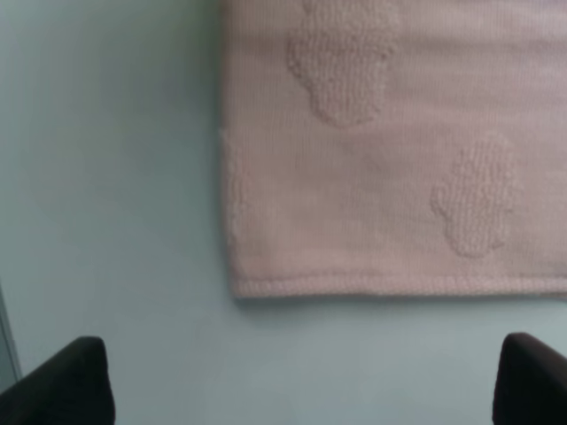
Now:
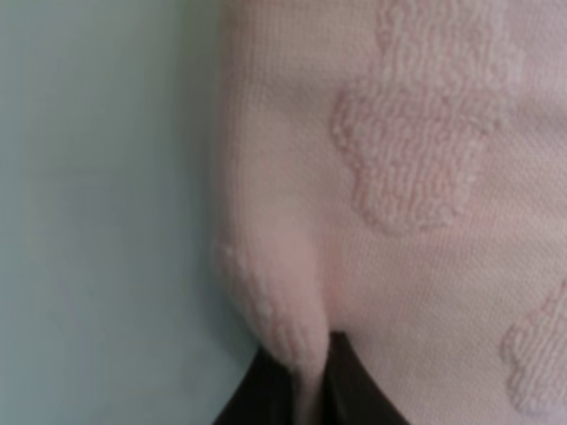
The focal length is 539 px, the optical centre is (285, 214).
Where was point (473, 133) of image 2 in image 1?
[377, 57]
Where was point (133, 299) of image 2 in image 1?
[184, 185]
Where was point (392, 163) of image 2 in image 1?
[329, 80]
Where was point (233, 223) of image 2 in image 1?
[237, 122]
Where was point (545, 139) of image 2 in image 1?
[425, 59]
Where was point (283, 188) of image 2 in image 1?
[267, 100]
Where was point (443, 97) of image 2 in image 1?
[352, 36]
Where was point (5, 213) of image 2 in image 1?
[113, 130]
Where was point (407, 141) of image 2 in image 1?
[338, 65]
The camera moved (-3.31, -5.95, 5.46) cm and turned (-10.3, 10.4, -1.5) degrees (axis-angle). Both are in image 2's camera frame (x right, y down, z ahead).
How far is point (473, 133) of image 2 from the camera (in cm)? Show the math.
Match in image 1: (377, 57)
Lens distortion: small
Without the rotation = (377, 57) rotated by (10.3, -10.4, 1.5) degrees = (287, -51)
Parallax in x = 287 − 473 = -186 px
Pixels from centre = 287 − 285 = 2 px
Depth = (focal length × move right − pixels from centre × move ahead) / parallax = (539 × (-3.31) − 2 × 5.46) / (-186) = (-1784.09 − 10.92) / (-186) = -1795.01 / (-186) = 9.7 cm
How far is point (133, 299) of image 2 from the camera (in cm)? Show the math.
Match in image 1: (184, 185)
Lens distortion: small
Without the rotation = (184, 185) rotated by (10.3, -10.4, 1.5) degrees = (75, 77)
Parallax in y = 77 − 299 = -222 px
Pixels from centre = 77 − 214 = -137 px
Depth = (focal length × move down − pixels from centre × move ahead) / parallax = (539 × (-5.95) − (-137) × 5.46) / (-222) = (-3207.05 − (-748.02)) / (-222) = -2459.03 / (-222) = 11.1 cm
